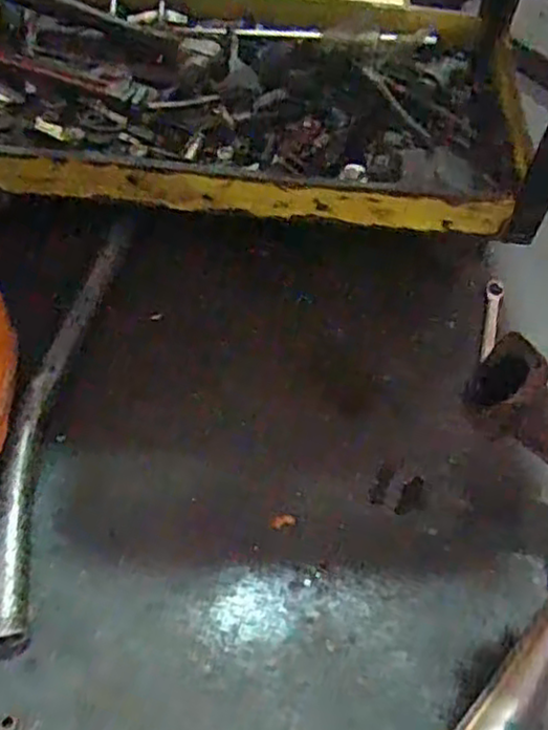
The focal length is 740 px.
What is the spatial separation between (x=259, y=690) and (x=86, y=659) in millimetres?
143

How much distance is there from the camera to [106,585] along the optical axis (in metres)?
0.646

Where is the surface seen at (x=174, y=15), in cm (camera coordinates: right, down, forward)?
(-13.1, -45.9, 94.7)

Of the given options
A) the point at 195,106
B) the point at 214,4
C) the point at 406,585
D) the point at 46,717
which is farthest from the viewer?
the point at 214,4

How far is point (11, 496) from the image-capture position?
0.666 metres

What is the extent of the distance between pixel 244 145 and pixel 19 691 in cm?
58.0

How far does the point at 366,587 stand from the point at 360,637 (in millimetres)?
44

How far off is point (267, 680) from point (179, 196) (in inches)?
18.41

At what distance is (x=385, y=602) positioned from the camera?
0.678m

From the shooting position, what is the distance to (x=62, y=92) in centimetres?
84.8

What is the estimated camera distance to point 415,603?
68.1cm

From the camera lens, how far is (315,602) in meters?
0.667

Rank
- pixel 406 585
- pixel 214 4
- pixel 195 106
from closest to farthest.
pixel 406 585, pixel 195 106, pixel 214 4

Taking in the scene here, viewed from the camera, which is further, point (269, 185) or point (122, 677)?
point (269, 185)

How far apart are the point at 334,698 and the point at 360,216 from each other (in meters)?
0.456

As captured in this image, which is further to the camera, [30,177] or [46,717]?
[30,177]

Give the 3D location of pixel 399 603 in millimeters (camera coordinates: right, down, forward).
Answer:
(111, 211, 679)

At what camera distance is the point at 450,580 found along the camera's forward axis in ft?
2.307

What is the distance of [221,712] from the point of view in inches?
24.15

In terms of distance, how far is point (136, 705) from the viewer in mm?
605

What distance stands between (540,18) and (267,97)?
1.680 feet

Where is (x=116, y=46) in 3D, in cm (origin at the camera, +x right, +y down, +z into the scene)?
(-19.7, -39.8, 90.3)

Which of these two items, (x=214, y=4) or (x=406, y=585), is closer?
(x=406, y=585)
